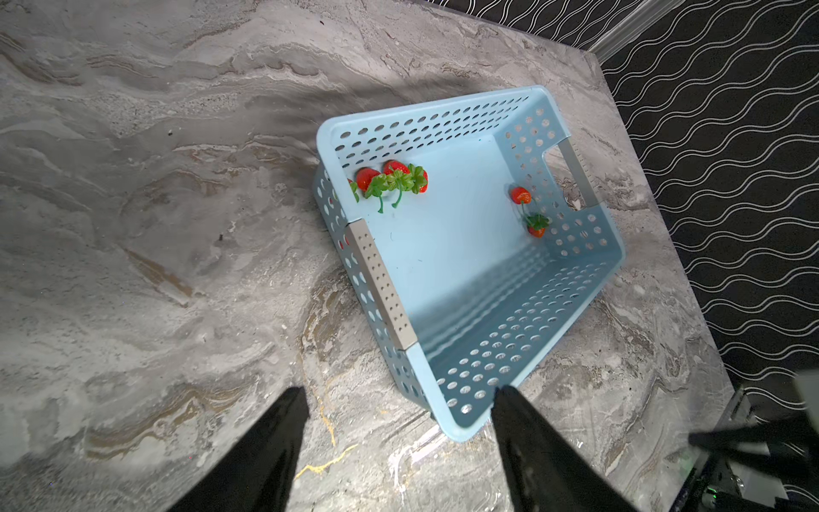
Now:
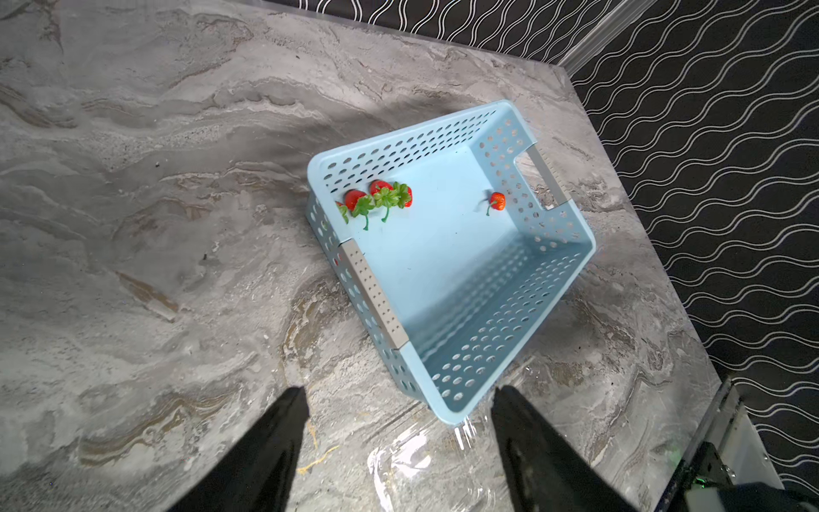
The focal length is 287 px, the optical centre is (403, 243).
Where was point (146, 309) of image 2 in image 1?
[158, 292]
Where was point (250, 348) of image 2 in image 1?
[267, 339]
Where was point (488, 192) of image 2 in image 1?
[510, 186]
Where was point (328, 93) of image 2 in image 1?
[353, 65]
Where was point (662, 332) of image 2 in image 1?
[680, 337]
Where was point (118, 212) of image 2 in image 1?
[127, 183]
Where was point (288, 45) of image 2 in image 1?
[312, 8]
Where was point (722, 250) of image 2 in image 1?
[749, 257]
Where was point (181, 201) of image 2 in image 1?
[196, 175]
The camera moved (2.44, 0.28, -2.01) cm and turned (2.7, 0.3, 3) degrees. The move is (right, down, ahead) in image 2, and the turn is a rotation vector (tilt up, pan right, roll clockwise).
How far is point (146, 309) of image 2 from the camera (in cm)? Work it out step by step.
Match in image 1: (158, 292)
Lens distortion: small
Without the rotation = (158, 292) rotated by (-2.7, -0.3, -3) degrees = (156, 319)
Parallax in x = 156 - 146 = 10 px
Pixels from centre = 156 - 403 = -247 px
Depth = (focal length * move right - pixels from centre * move ahead) / parallax = (287 * 2.44 - (-247) * (-2.01)) / 10 = (700.28 - 496.47) / 10 = 203.81 / 10 = 20.4 cm
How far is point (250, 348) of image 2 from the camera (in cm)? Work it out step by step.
Match in image 1: (267, 339)
Lens distortion: small
Without the rotation = (267, 339) rotated by (-2.7, -0.3, -3) degrees = (268, 362)
Parallax in x = 268 - 250 = 18 px
Pixels from centre = 268 - 403 = -135 px
Depth = (focal length * move right - pixels from centre * move ahead) / parallax = (287 * 2.44 - (-135) * (-2.01)) / 18 = (700.28 - 271.35) / 18 = 428.93 / 18 = 23.8 cm
